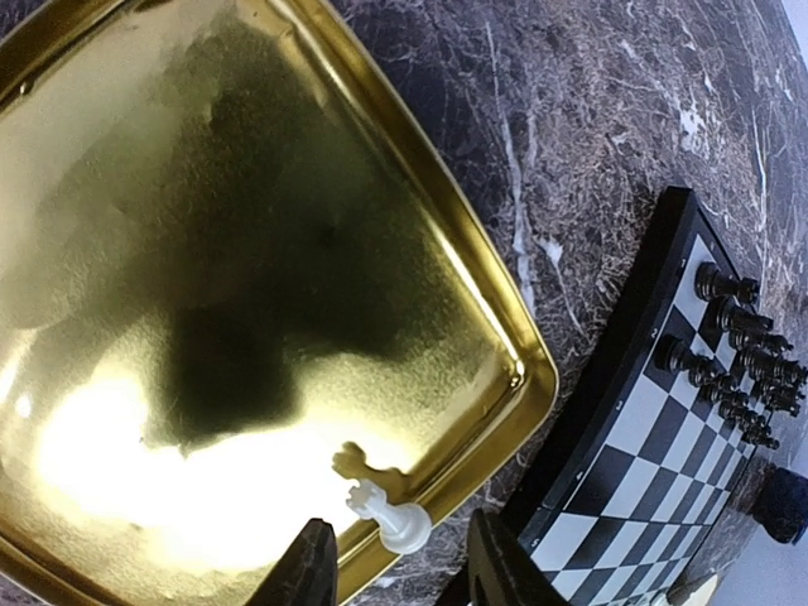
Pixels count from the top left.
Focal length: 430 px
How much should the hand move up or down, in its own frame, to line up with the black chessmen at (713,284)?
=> Up by 3.4 cm.
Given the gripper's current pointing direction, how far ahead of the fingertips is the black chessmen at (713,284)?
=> 7.8 cm.
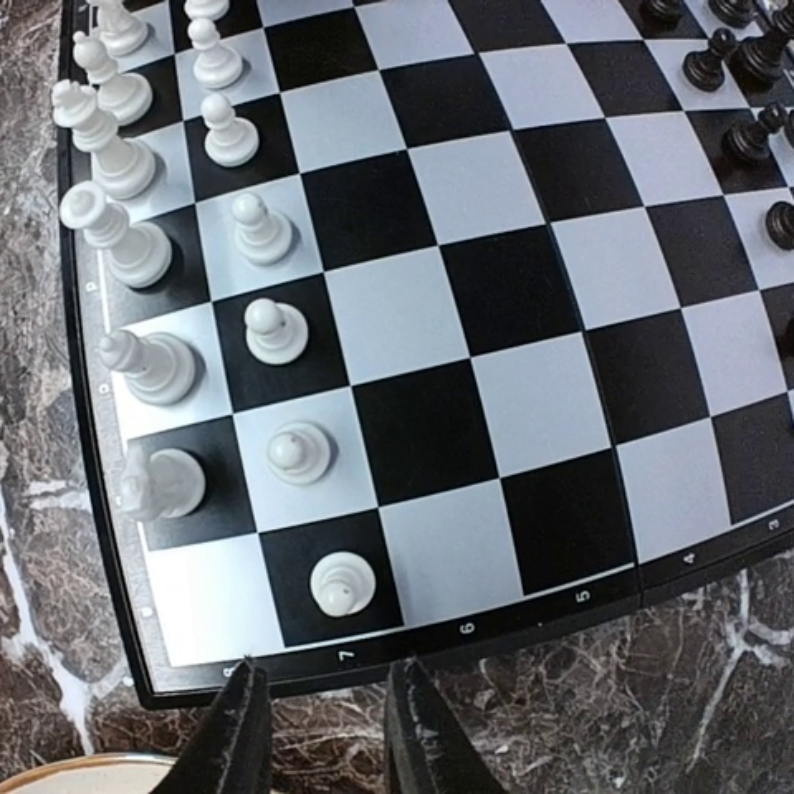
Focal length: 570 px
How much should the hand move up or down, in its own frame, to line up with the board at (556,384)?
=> Up by 3.1 cm.
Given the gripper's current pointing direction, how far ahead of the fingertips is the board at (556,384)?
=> 6.5 cm.
